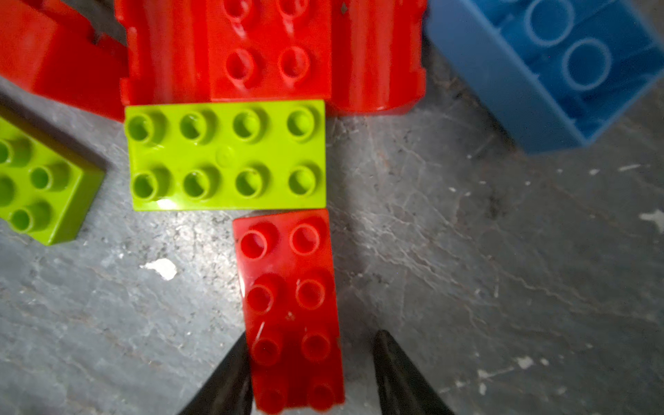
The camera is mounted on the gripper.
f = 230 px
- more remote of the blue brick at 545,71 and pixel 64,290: Pixel 64,290.
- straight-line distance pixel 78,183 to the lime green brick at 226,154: 6.2cm.
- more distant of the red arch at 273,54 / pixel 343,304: Pixel 343,304.
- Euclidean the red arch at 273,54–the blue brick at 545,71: 8.2cm.
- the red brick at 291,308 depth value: 7.6cm.
